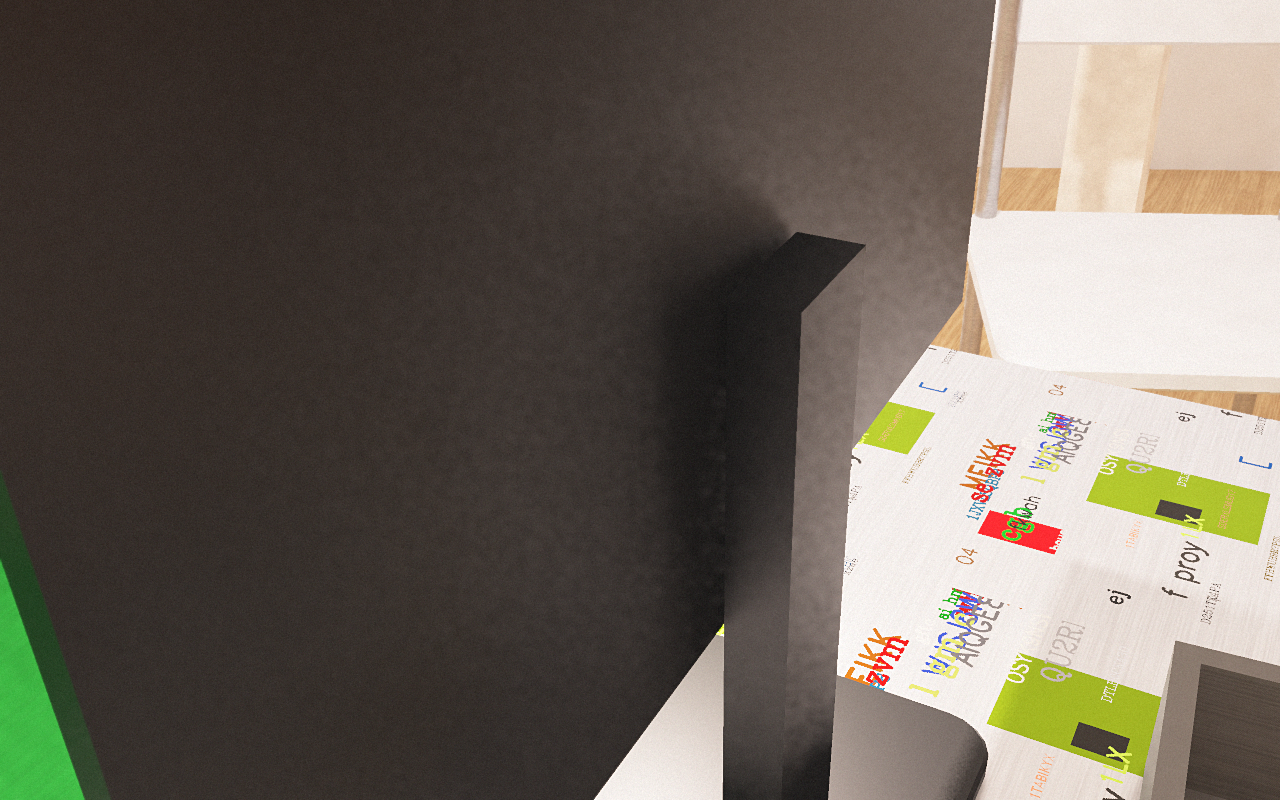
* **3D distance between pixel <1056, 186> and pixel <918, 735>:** 2.593 metres
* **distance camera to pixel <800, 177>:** 0.442 metres
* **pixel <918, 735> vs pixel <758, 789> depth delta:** 0.103 metres
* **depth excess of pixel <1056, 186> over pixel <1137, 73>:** 0.710 metres
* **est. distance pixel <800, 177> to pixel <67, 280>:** 0.293 metres
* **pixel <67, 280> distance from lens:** 0.191 metres
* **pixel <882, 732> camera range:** 0.613 metres
